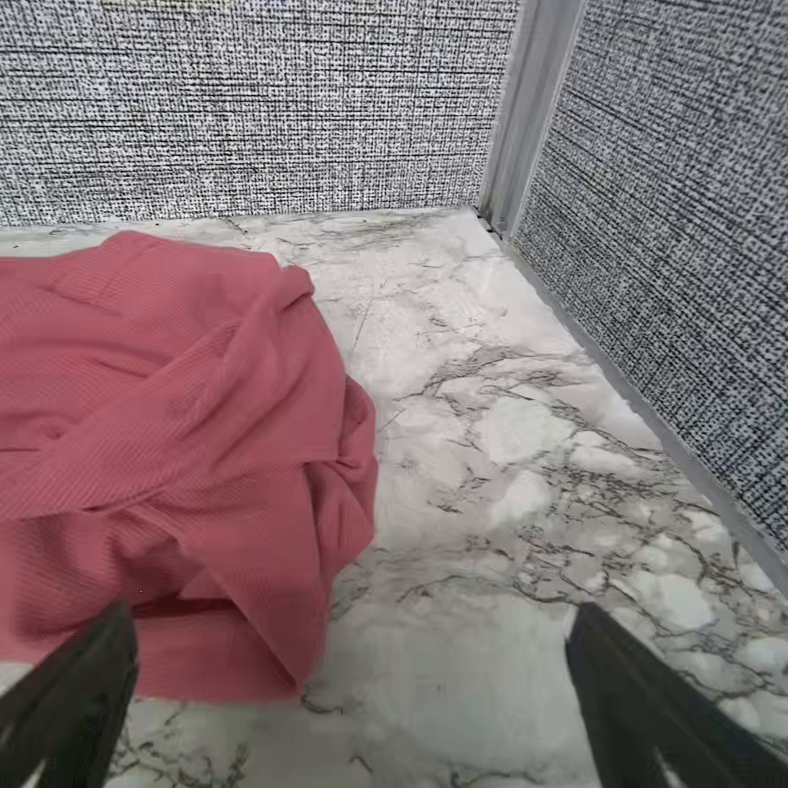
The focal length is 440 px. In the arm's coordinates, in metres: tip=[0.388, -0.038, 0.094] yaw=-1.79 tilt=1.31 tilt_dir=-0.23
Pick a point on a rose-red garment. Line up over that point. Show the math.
Rose-red garment: pixel (73, 431)
Spot straight below the gripper: (342, 731)
Error right in the image ≈ -0.084 m
Error up in the image ≈ 0.054 m
Image right, in the arm's axes = (cos(yaw), sin(yaw)) = (cos(-1.79), sin(-1.79)) = (-0.217, -0.976)
Image up, in the arm's axes = (-sin(yaw), cos(yaw)) = (0.976, -0.217)
Move = error right * image right + error up * image up = -0.084 * (-0.217, -0.976) + 0.054 * (0.976, -0.217) = (0.071, 0.070) m
Goal = tip + move = (0.388, -0.038) + (0.071, 0.070) = (0.459, 0.032) m
Length of the move = sqrt(0.071^2 + 0.070^2) = 0.100 m
Lined up before moving (within 0.02 m)? 0.100 >= 0.02, so no
